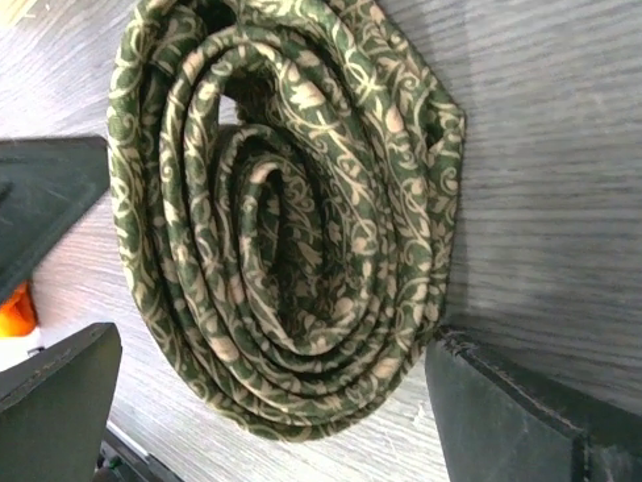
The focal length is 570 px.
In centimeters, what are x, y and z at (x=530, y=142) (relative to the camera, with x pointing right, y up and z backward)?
(4.2, 2.0, -11.8)

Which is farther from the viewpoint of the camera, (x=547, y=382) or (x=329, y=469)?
(x=329, y=469)

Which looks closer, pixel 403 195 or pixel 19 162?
pixel 403 195

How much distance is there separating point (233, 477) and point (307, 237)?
0.619ft

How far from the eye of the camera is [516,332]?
0.438ft

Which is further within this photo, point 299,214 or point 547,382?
point 299,214

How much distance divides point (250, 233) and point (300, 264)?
0.064ft

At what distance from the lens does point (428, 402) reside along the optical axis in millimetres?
162

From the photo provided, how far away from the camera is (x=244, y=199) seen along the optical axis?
13.4 cm

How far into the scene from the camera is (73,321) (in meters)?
0.44

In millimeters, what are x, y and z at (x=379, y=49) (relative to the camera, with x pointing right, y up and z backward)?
(13, 43, -130)

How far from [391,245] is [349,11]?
5.5 cm

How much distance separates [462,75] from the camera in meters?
0.12

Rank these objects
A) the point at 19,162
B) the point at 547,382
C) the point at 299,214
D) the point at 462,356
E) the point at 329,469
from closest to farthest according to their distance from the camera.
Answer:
the point at 547,382, the point at 462,356, the point at 299,214, the point at 19,162, the point at 329,469

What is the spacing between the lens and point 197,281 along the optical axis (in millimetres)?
128

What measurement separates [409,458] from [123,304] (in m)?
0.22

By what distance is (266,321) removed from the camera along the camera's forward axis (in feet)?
0.44

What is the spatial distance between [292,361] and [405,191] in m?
0.05

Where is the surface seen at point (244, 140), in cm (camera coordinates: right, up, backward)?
(-1.9, 2.4, -13.6)

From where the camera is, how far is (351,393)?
0.14 metres

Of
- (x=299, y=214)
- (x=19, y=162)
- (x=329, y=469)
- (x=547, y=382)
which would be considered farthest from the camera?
(x=329, y=469)

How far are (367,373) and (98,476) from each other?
34.8 centimetres

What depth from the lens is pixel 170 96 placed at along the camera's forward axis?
0.13m
